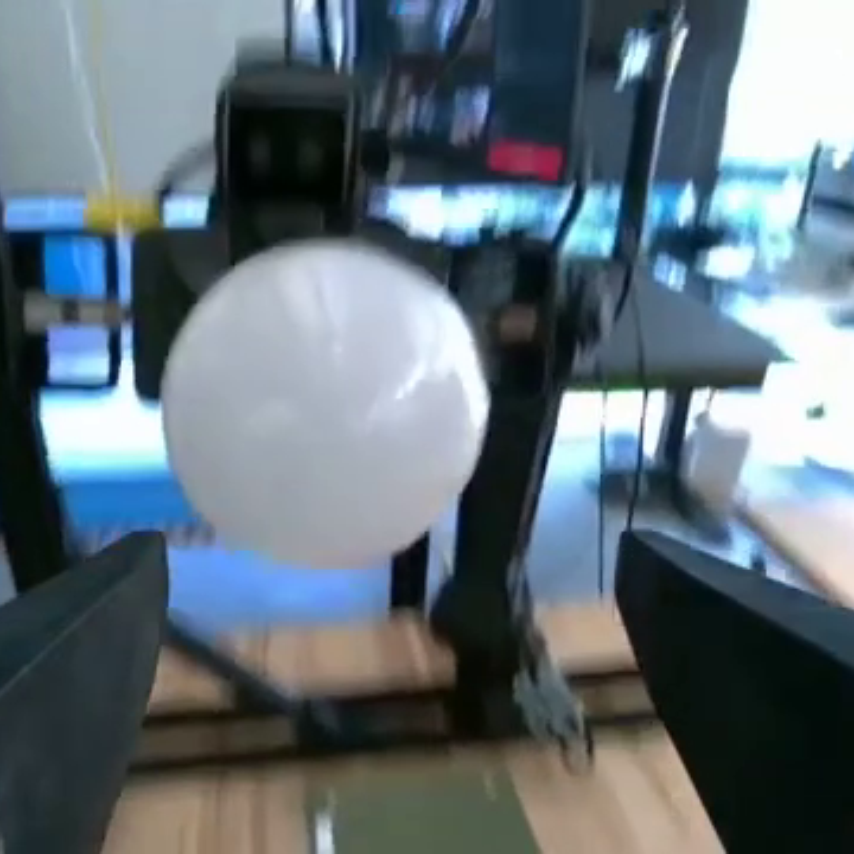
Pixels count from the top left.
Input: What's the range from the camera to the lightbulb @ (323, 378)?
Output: Approximately 123 millimetres.
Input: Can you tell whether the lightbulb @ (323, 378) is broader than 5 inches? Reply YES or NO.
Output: NO
